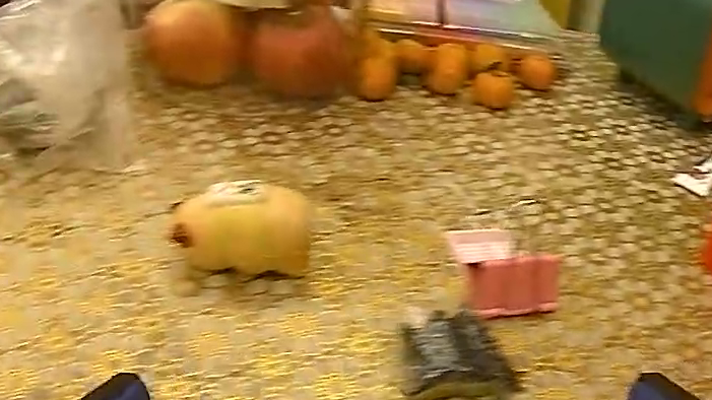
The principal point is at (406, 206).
Operator: Using a camera-centered coordinate system with x right, y up, z forward, where is the small dark packet, in centimeters?
Robot: 3.0, -7.5, 34.3
Operator: Give the 3D coordinates of the pink binder clip relative to the camera origin, in centimeters, with the axis convention x right, y up, z forward.
Robot: 6.1, -4.1, 39.6
